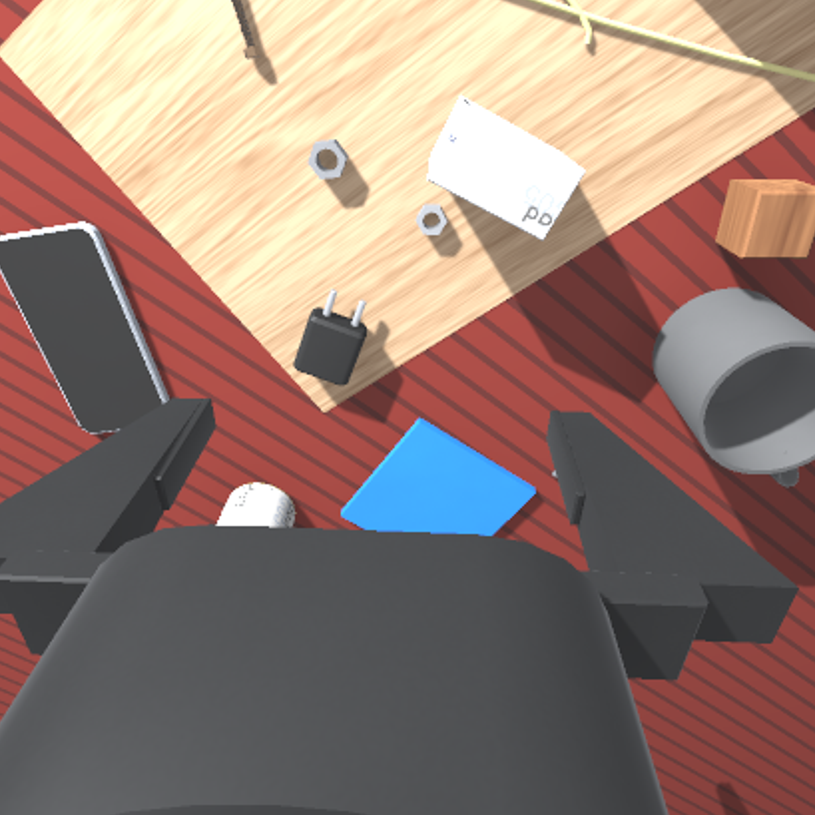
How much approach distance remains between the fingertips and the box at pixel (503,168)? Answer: 17.1 cm
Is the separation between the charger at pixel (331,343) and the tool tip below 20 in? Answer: yes
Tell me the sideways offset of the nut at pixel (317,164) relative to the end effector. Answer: 5.3 cm to the left
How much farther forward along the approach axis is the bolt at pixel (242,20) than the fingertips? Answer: 23.2 cm
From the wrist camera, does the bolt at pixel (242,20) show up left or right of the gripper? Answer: left
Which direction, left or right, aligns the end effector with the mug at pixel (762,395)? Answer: right
